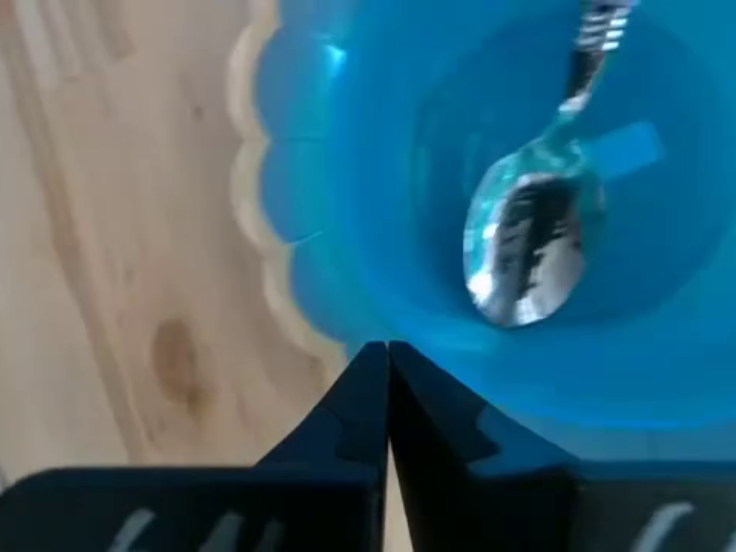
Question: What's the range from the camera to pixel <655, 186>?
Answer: about 149 millimetres

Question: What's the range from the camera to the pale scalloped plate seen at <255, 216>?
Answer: about 171 millimetres

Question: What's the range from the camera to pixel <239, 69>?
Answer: about 169 millimetres

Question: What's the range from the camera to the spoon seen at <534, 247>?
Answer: about 148 millimetres

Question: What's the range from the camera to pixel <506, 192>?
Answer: about 149 millimetres

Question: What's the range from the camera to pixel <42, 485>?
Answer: about 34 millimetres

